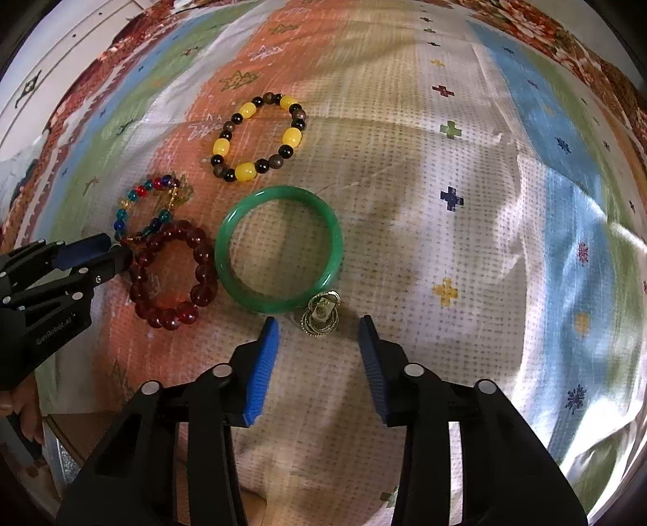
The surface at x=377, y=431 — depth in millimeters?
approx. 102mm
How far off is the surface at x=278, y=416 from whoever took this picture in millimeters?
approx. 110mm
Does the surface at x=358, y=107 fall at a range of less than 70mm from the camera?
no
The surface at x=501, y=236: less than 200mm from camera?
yes
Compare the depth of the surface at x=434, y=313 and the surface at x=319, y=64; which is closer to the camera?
the surface at x=434, y=313
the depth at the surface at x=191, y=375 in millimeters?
approx. 120mm
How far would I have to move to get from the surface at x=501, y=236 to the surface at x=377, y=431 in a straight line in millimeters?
approx. 130mm
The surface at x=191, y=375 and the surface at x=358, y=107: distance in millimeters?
approx. 208mm
